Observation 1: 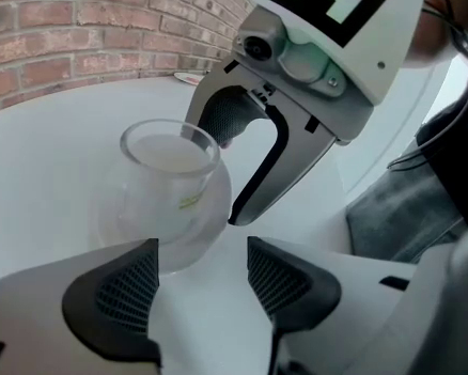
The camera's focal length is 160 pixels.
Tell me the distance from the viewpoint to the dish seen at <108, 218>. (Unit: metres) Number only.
0.110
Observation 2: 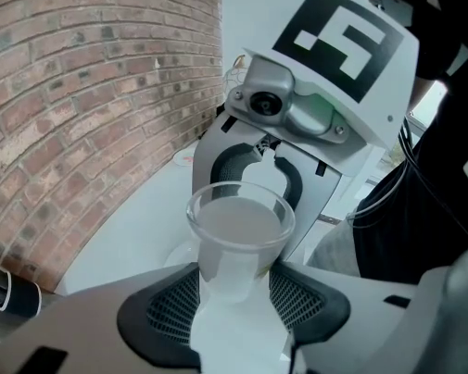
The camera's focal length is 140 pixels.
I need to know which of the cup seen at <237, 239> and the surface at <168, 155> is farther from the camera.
surface at <168, 155>
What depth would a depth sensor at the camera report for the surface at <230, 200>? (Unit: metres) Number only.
0.091
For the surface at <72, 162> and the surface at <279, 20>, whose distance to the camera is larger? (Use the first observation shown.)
surface at <72, 162>
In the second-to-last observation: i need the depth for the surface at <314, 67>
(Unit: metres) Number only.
0.085
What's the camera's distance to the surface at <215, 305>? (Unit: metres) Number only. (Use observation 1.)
0.107
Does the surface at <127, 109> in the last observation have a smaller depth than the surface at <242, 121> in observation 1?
No.
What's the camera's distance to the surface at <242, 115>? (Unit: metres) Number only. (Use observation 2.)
0.090
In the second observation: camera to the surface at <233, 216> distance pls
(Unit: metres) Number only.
0.081
